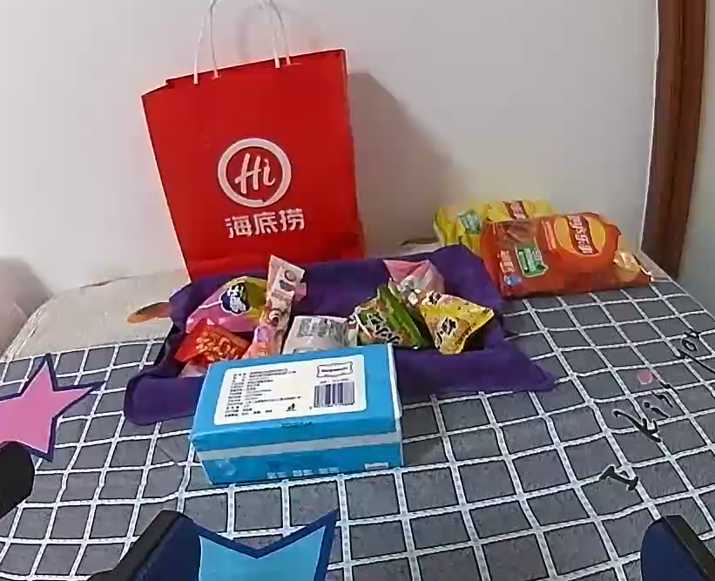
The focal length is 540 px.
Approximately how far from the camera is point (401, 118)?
69.5 cm

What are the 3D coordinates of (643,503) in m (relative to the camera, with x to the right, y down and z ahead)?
(0.199, 0.145, 0.314)

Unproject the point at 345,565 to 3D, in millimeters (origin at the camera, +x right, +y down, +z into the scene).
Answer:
(-11, 175, 312)

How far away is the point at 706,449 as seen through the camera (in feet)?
1.130

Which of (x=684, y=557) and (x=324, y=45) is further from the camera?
(x=324, y=45)

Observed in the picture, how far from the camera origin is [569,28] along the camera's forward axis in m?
0.637

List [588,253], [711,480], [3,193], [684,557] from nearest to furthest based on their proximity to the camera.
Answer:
[684,557] → [711,480] → [588,253] → [3,193]

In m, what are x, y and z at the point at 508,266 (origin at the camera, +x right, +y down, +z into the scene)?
(0.164, -0.028, 0.571)

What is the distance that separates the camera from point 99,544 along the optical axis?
344 mm

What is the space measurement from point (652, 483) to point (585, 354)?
0.542ft

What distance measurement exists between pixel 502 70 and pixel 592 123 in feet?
0.521

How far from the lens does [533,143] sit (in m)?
0.720

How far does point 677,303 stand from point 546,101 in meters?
0.336

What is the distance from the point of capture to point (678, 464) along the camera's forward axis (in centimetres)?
33.8

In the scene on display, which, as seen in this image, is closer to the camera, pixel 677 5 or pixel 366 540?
pixel 366 540

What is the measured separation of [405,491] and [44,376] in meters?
0.454

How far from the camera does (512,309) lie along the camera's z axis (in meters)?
0.556

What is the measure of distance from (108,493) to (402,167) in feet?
1.791

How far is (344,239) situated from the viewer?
64.5 centimetres

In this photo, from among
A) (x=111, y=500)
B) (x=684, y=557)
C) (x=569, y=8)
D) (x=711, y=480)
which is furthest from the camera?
(x=569, y=8)

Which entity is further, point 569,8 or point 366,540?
point 569,8

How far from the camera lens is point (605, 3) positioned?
2.028 feet

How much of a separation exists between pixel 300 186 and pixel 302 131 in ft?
0.214
